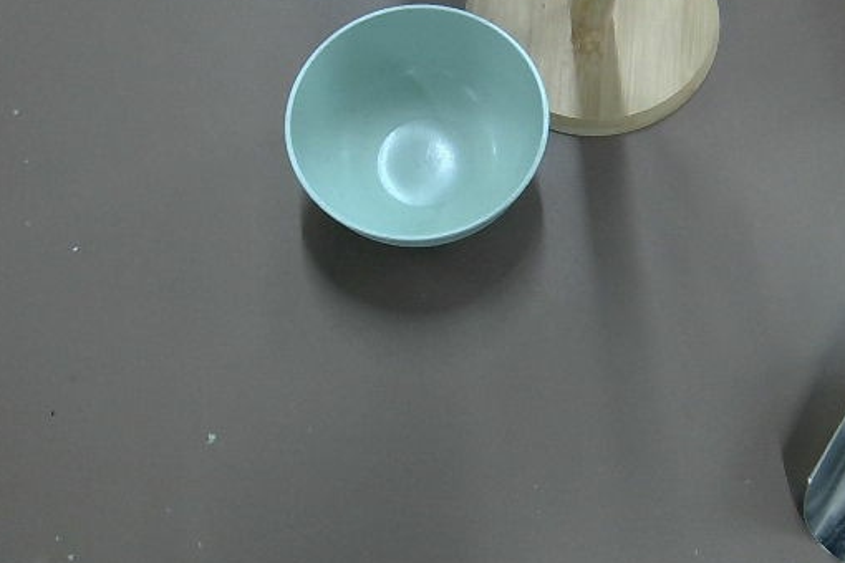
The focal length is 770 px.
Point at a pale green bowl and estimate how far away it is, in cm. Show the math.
Position in the image: (418, 113)
Edges: (329, 36), (503, 209)
Apparent size = √((503 − 329)² + (209 − 36)²) = 245 px
Physical size ≈ 13.0 cm
Depth = focal length × physical size / apparent size = 770 × 13.0 / 245 = 40.9 cm
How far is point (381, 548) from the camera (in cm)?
38.2
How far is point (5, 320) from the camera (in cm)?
42.8
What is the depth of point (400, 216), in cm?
41.7
